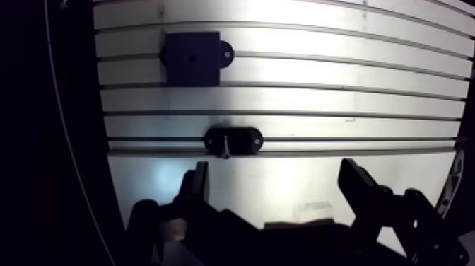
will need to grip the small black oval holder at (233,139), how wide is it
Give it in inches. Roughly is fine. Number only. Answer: 2
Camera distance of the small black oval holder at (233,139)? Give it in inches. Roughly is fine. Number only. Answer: 19
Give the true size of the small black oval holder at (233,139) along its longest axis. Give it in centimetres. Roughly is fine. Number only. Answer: 10
